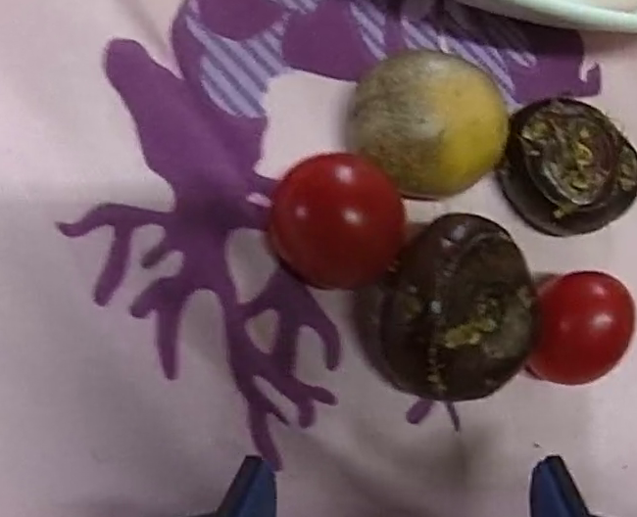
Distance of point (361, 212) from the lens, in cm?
That's 12.8 cm.

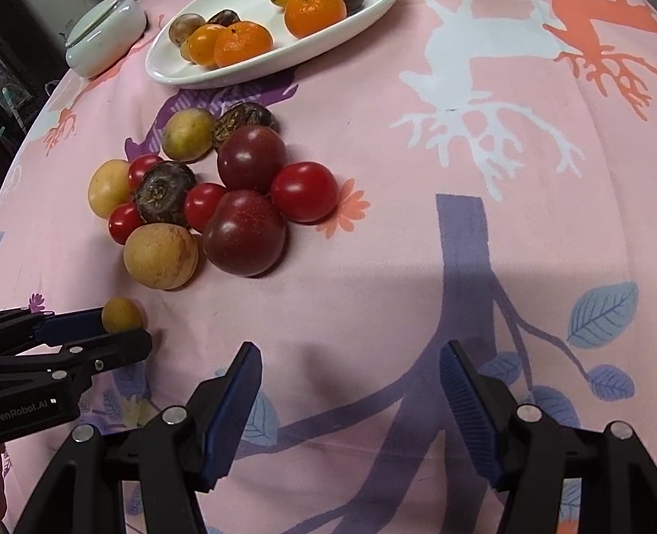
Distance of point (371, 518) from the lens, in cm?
That's 11.7 cm.

